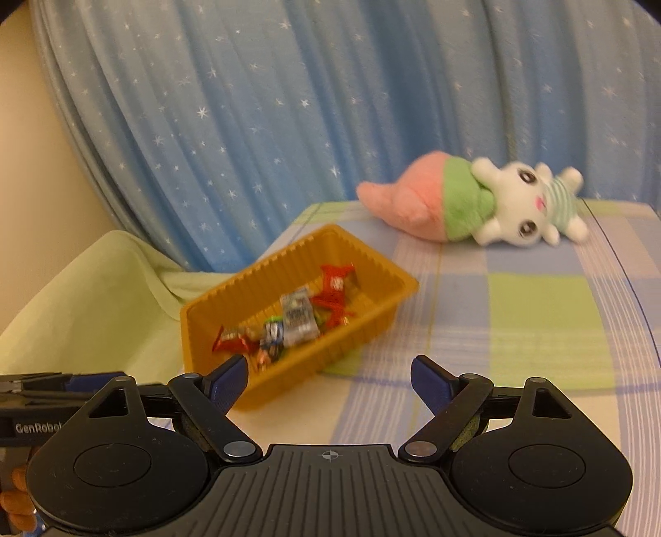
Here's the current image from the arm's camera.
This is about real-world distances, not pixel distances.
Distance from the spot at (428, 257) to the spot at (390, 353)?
Around 7.0 inches.

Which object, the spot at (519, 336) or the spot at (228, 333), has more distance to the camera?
The spot at (228, 333).

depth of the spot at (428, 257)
Around 17.6 inches.

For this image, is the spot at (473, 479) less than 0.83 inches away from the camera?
No.

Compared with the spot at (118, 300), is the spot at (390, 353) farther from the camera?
No.

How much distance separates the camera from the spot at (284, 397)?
Around 13.3 inches.

